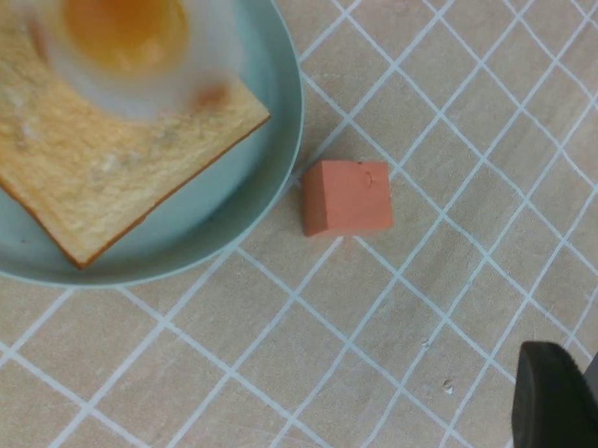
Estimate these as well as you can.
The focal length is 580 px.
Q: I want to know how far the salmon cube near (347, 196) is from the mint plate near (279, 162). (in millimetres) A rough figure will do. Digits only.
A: 39
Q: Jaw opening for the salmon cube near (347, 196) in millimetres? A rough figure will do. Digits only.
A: 45
